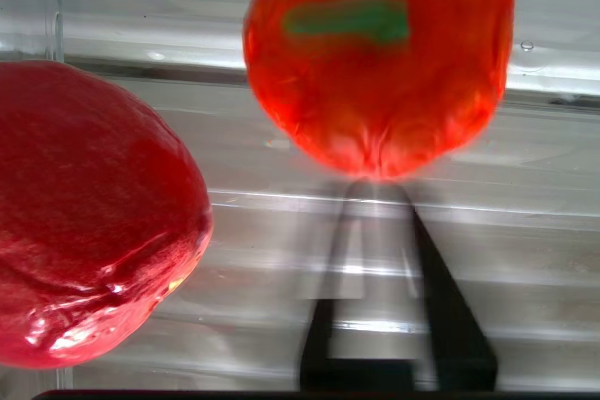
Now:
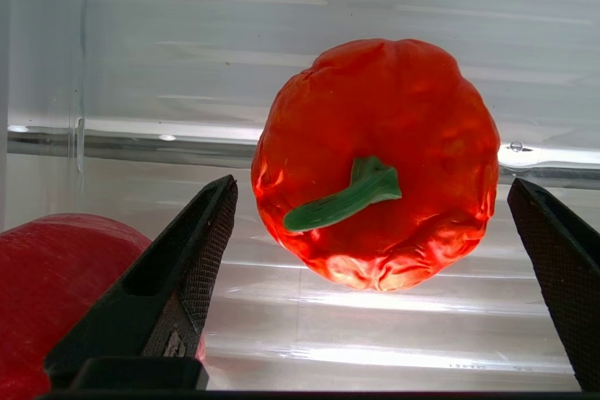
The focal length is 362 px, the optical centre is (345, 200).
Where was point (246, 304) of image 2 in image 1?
[240, 216]
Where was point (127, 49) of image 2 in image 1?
out of view
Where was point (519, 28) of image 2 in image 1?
out of view
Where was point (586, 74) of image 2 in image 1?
out of view
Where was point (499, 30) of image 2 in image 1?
out of view
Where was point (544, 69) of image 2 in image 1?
out of view
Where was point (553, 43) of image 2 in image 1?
out of view
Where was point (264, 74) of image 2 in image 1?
out of view
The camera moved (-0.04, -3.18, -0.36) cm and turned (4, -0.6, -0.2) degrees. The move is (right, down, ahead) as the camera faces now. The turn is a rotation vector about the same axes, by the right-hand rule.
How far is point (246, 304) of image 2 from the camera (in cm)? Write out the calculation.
In image 1: (240, 216)
Lens distortion: small
Without the rotation = (240, 216) rotated by (-4, 0.6, 0.2) degrees = (243, 241)
Shift in y = 241 - 304 = -63 px
Pixels from centre = 241 - 200 = 41 px
Depth = (focal length · move down - pixels from centre · move ahead) / shift = (362 · (-3.18) - 41 · (-0.36)) / (-63) = (-1151.16 - (-14.76)) / (-63) = -1136.4 / (-63) = 18.0 cm
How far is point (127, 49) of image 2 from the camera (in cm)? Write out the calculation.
In image 1: out of view, so can't triangulate
Depth ≈ 16.4 cm
